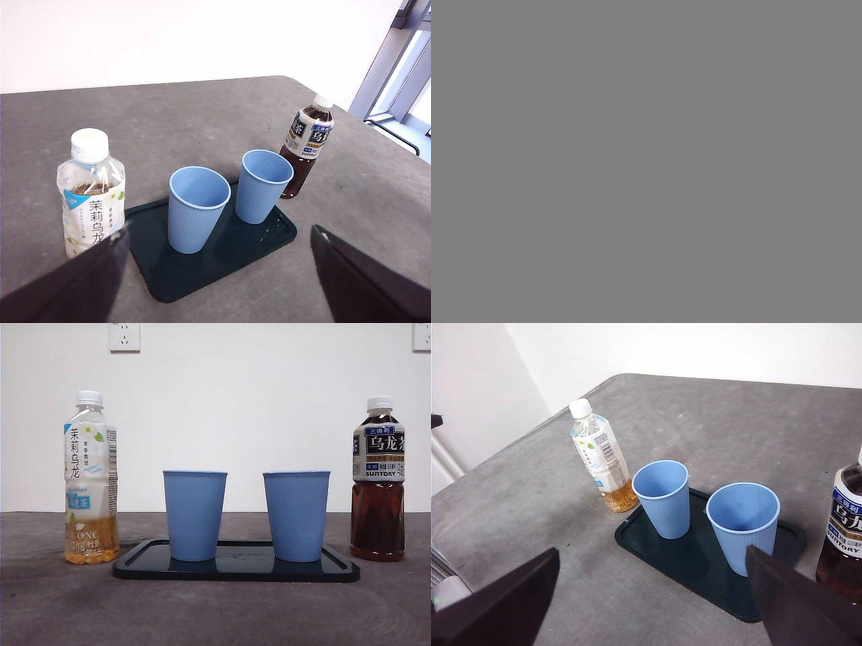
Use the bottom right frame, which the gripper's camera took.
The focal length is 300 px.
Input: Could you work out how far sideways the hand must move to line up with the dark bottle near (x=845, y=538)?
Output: That's 17.9 centimeters right.
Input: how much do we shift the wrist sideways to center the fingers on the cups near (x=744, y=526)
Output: Best guess: 12.8 centimeters right.
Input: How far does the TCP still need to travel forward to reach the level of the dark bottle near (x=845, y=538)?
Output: The dark bottle near (x=845, y=538): 14.1 centimeters.
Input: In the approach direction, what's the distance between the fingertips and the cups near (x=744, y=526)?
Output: Estimated 26.7 centimeters.
